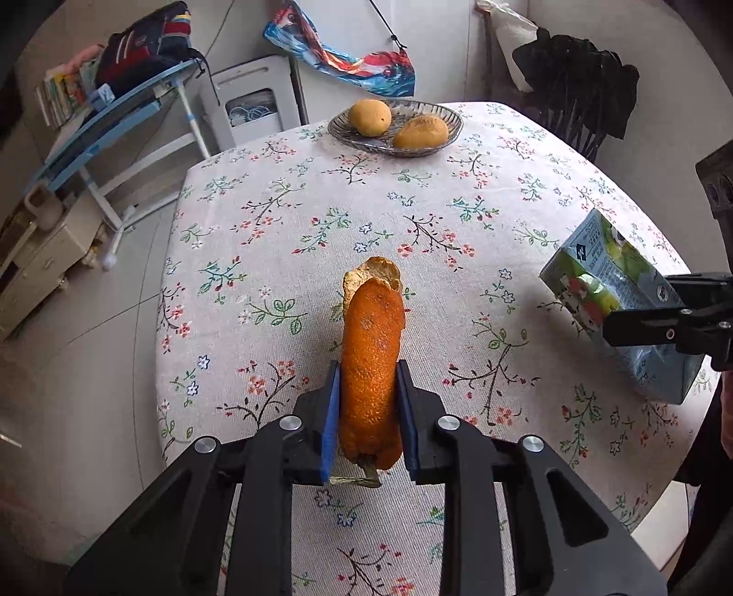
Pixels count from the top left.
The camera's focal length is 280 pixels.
- nearest to cam (point 243,339|point 205,408): Point 205,408
- point 371,349 z distance from camera: 11.3 centimetres
- point 577,410/point 135,247 farther from lens: Point 135,247
- range to point 460,319: 15.8 centimetres
- lens-to-point 506,161 distance: 25.1 centimetres
